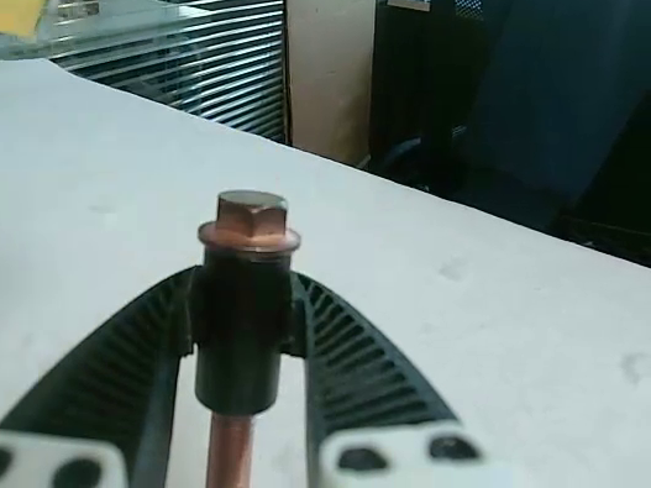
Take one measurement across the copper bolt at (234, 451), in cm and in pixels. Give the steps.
Real size ≈ 1.0 cm
Opposite edges: (209, 450), (251, 452)
Apparent size = √((251 − 209)² + (452 − 450)²) = 42 px
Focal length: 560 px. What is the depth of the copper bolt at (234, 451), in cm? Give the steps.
Depth = focal length × real size / apparent size = 560 × 1.0 / 42 = 13.3 cm
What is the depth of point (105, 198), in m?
0.437
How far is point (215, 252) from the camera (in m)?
0.122
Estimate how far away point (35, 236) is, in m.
0.385
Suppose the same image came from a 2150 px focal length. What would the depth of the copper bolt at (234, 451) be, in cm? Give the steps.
Depth = focal length × real size / apparent size = 2150 × 1.0 / 42 = 51.2 cm
